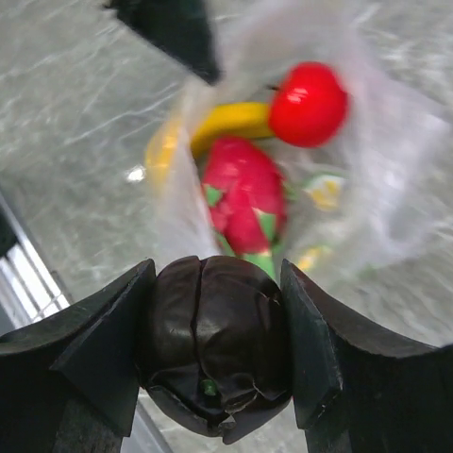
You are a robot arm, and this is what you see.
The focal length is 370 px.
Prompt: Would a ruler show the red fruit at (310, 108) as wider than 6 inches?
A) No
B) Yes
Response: A

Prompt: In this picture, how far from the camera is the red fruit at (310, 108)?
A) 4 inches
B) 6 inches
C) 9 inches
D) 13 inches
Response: D

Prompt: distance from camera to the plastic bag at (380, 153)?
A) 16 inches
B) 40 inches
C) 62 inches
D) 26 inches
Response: A

